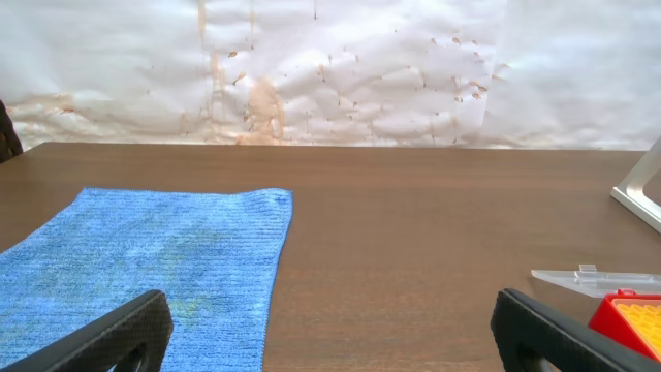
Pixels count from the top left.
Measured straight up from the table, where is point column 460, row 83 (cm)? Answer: 11
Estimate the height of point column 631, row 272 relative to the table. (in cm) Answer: 0
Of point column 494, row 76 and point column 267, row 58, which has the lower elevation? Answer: point column 494, row 76
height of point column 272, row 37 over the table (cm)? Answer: 18
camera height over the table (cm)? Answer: 25
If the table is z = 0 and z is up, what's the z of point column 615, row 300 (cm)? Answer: 5
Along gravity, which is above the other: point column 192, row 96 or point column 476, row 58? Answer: point column 476, row 58
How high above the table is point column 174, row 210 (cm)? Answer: 0
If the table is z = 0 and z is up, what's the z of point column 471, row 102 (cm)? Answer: 8
